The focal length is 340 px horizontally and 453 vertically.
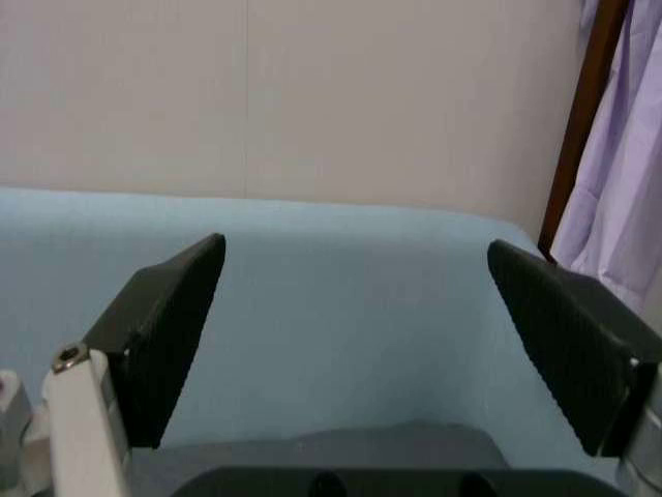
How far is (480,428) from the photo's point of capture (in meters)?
0.799

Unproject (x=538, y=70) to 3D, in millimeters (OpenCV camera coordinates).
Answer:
(457, -292, 722)

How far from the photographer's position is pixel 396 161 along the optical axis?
698 millimetres

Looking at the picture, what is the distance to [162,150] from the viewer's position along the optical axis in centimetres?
60.6

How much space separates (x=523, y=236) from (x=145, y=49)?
0.811m

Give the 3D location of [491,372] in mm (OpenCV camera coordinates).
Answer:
(381, 212, 776)

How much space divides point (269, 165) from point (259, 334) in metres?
0.260

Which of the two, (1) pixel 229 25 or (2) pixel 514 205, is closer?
(1) pixel 229 25

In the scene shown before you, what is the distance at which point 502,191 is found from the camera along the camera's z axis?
0.779m

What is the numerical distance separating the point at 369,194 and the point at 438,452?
18.01 inches

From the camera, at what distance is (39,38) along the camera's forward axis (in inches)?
20.73

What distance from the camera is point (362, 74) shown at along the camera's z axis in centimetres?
64.0

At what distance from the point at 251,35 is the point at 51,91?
1.103 ft

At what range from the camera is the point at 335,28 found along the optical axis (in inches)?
23.97

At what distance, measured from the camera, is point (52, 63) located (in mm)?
538

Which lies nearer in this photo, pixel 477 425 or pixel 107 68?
pixel 107 68

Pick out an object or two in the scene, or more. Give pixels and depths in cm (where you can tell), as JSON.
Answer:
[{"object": "pale blue backrest", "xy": [342, 300], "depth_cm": 70.6}, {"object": "dark wooden rack post", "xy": [584, 114]}]
